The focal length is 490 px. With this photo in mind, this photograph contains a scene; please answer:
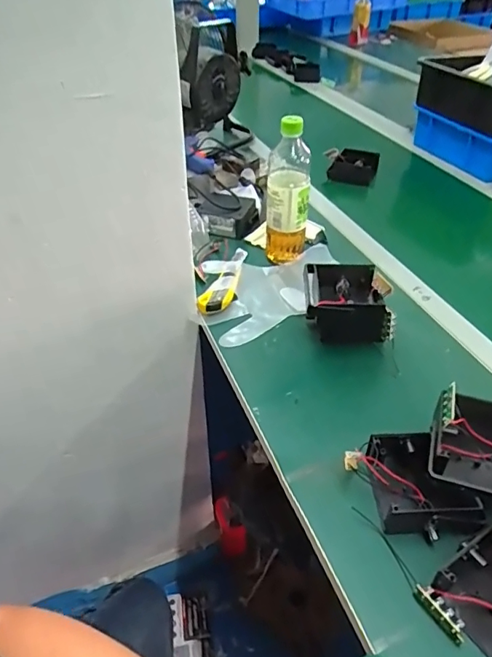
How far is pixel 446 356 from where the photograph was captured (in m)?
0.624

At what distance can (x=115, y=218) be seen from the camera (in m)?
0.618

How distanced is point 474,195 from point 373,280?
551 millimetres

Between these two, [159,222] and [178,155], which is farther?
[159,222]

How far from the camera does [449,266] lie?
3.791 ft

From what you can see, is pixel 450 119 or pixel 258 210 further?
pixel 450 119

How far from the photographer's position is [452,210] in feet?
3.619

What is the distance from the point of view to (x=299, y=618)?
106.5 centimetres

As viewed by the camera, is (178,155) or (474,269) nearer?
(178,155)

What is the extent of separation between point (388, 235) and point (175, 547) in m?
0.836

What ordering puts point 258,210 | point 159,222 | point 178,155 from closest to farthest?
point 178,155, point 159,222, point 258,210

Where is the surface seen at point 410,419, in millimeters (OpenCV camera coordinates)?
(185, 102, 555)

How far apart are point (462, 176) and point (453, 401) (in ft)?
2.597

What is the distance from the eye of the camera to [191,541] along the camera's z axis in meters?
1.083

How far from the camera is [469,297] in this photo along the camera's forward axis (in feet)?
3.874

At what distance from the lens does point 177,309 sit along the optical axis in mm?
701

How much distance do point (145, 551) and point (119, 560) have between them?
0.054 metres

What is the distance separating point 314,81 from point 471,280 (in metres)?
0.868

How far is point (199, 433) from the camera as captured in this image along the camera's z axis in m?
0.839

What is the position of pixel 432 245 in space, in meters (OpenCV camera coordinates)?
(0.434, -0.194, 1.150)

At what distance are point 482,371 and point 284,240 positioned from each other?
0.358 metres

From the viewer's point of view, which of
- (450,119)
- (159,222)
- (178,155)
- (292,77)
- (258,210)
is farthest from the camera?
(292,77)

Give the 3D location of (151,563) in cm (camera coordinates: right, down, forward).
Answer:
(-20.3, 50.1, 105.6)
